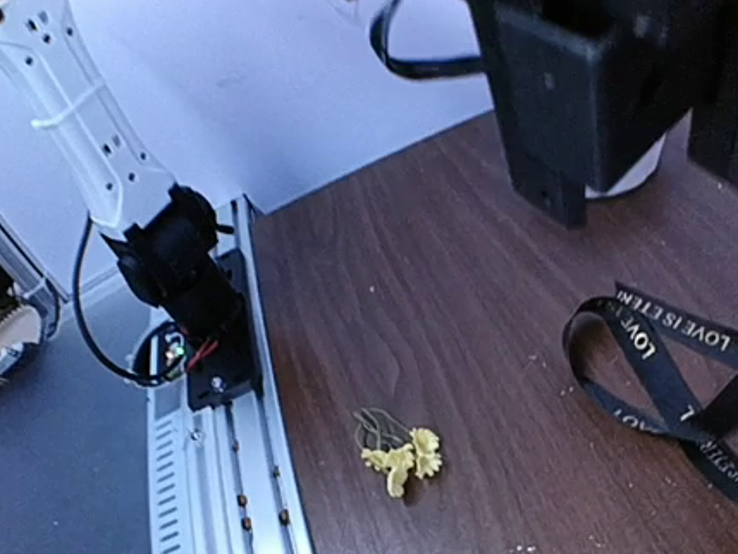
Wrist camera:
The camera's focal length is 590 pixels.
Query: The spot at pixel (83, 71) or the spot at pixel (370, 135): which one is farther away from the camera? Answer in a sentence.
Result: The spot at pixel (370, 135) is deeper.
Query: Estimate depth: the spot at pixel (269, 269). In cm, please. No need to be exact. Tell me briefly.
Result: 58 centimeters or so.
Query: Tell me which of the spot at pixel (289, 532) and the spot at pixel (613, 133) is more distant from the lens. Tell me briefly.
Result: the spot at pixel (289, 532)
Query: Distance to the spot at pixel (231, 57) exceeds distance to the spot at pixel (711, 100) by how much, in cm? No need to be exact. Answer in a sentence.
Result: The spot at pixel (231, 57) is 54 centimeters farther back.
